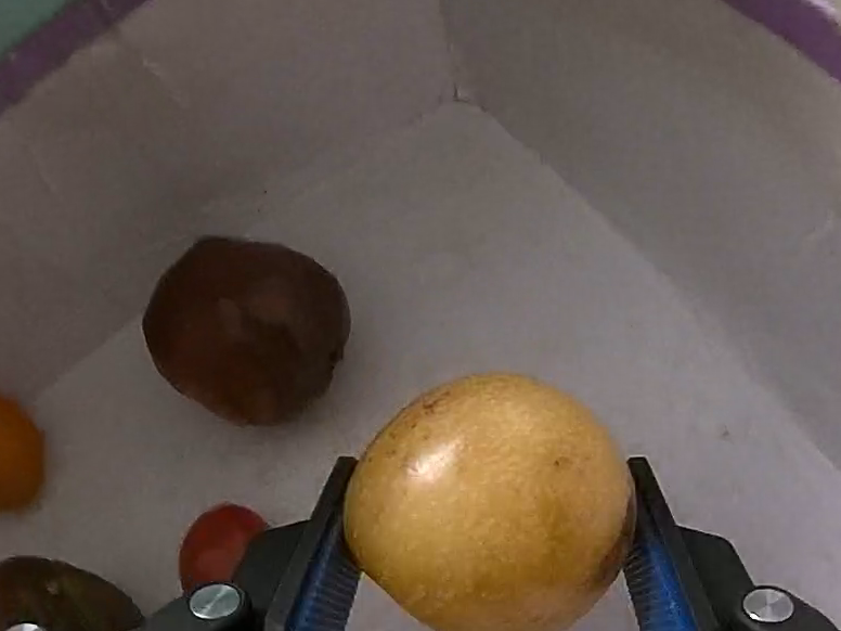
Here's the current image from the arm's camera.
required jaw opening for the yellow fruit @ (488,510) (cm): 4
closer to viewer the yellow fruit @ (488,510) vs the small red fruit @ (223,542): yellow fruit
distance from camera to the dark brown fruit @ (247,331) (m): 0.17
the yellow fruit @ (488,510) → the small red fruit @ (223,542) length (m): 0.11
